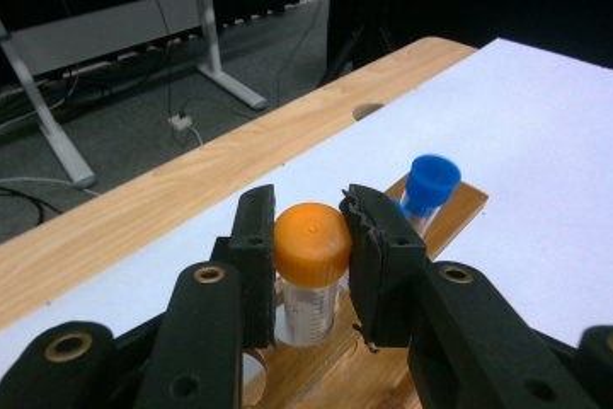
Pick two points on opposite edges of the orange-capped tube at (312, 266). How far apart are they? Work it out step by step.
Physical span ≈ 4.3 cm
Edge pixels: (312, 201), (312, 345)
Span in the image = 345 − 201 = 144 px
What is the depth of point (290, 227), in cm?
9.3
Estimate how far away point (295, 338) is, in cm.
10.7
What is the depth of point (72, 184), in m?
1.258
